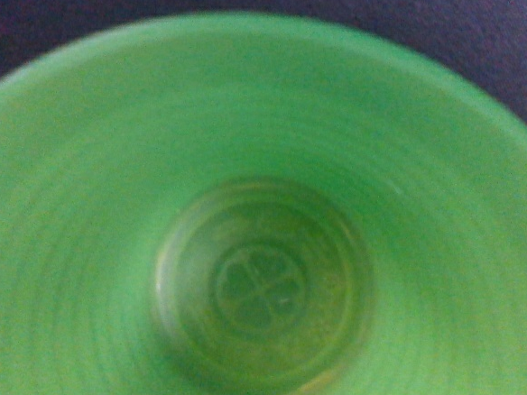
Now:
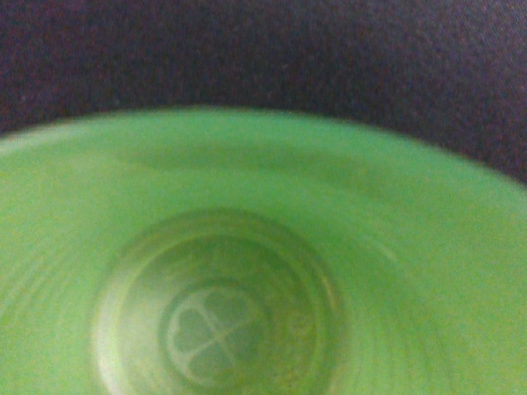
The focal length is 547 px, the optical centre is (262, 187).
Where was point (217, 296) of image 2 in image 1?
[260, 254]
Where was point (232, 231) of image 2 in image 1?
[277, 199]
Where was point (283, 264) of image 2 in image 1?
[320, 231]
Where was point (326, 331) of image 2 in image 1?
[354, 291]
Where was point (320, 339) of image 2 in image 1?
[349, 298]
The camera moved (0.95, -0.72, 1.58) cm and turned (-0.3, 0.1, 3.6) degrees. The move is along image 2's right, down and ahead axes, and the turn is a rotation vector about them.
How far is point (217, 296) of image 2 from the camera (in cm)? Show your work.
In image 1: (260, 254)
Lens distortion: small
Without the rotation = (260, 254) rotated by (0.3, -0.1, -3.6) degrees = (263, 251)
Parallax in x = 263 - 217 = 46 px
Pixels from centre = 263 - 262 = 1 px
Depth = (focal length × move right - pixels from centre × move ahead) / parallax = (547 × 0.95 - 1 × 1.58) / 46 = (519.65 - 1.58) / 46 = 518.07 / 46 = 11.3 cm
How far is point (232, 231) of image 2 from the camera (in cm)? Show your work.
In image 1: (277, 199)
Lens distortion: small
Without the rotation = (277, 199) rotated by (0.3, -0.1, -3.6) degrees = (277, 195)
Parallax in x = 277 - 232 = 45 px
Pixels from centre = 277 - 262 = 15 px
Depth = (focal length × move right - pixels from centre × move ahead) / parallax = (547 × 0.95 - 15 × 1.58) / 45 = (519.65 - 23.7) / 45 = 495.95 / 45 = 11.0 cm
